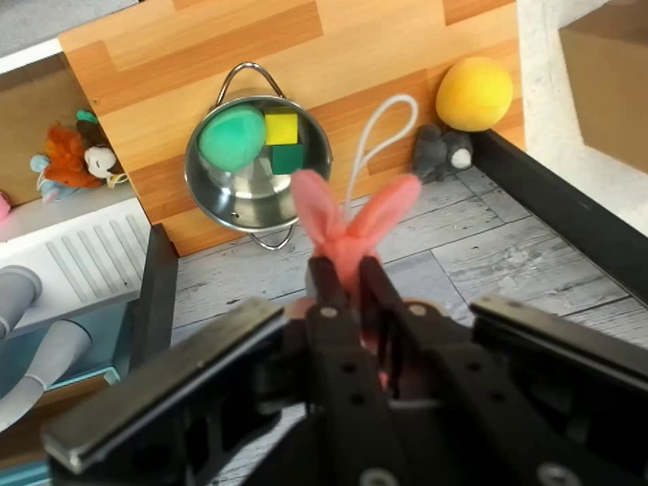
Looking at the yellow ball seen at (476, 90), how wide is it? 0.065 m.
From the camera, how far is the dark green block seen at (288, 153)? 0.474 m.
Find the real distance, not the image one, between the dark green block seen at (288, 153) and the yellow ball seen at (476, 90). 0.182 m.
